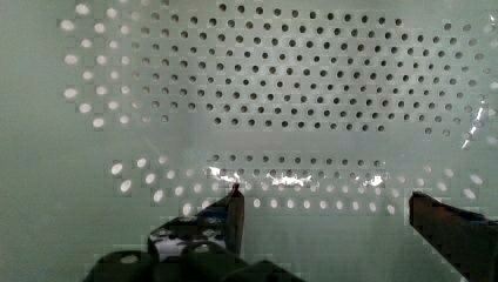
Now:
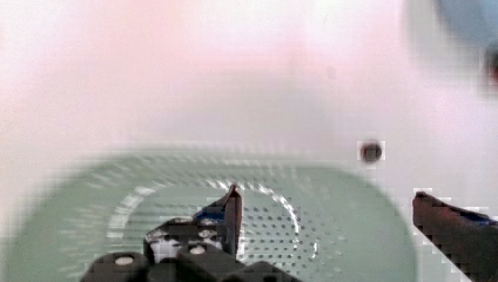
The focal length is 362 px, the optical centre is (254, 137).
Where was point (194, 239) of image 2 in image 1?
on the gripper
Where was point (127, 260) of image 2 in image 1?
on the gripper
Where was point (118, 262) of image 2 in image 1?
on the gripper
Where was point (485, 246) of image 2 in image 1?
on the gripper
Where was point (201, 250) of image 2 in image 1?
on the gripper
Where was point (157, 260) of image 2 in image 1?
on the gripper
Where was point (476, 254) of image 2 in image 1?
on the gripper
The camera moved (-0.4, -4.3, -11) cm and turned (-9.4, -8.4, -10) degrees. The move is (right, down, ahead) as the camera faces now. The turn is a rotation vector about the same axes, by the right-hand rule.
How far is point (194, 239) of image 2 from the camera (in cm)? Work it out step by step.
In image 1: it moves with the camera, so can't triangulate
Depth by eye ≈ 11.0 cm
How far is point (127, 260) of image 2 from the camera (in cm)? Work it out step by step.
In image 1: it moves with the camera, so can't triangulate
Depth by eye ≈ 9.6 cm
